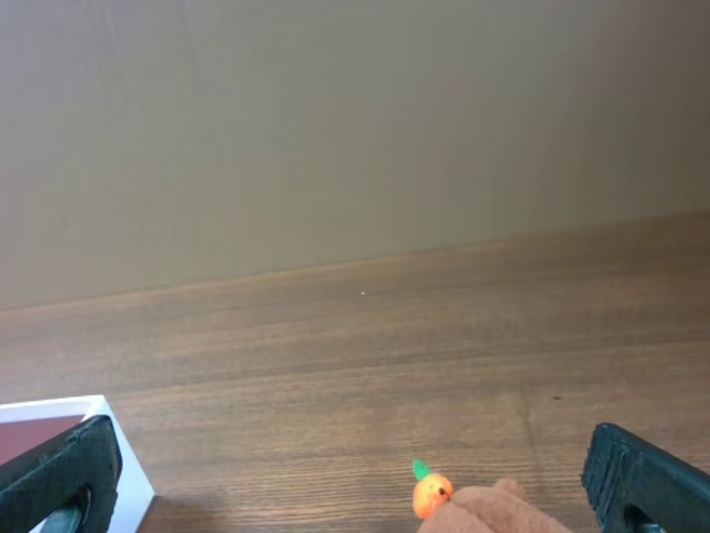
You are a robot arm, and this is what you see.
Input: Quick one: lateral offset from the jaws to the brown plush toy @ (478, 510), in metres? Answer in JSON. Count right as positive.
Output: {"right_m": 0.049}
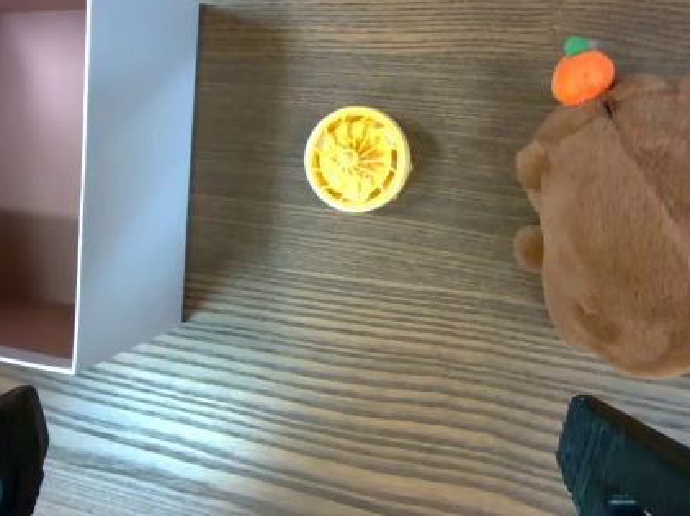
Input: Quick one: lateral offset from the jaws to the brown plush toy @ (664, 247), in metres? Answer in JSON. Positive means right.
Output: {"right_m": 0.109}
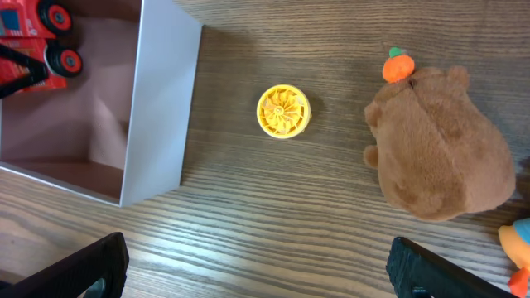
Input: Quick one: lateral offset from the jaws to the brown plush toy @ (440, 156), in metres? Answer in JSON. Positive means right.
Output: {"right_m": 0.107}
